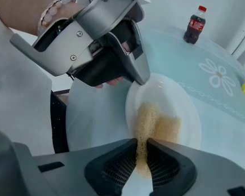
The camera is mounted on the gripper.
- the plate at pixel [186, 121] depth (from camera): 11.7 cm.
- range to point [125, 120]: 14.6 cm.
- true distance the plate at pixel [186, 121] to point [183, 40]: 35.1 cm.
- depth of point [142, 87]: 15.8 cm.
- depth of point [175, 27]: 33.3 cm.
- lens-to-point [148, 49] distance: 23.7 cm.
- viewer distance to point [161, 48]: 23.7 cm.
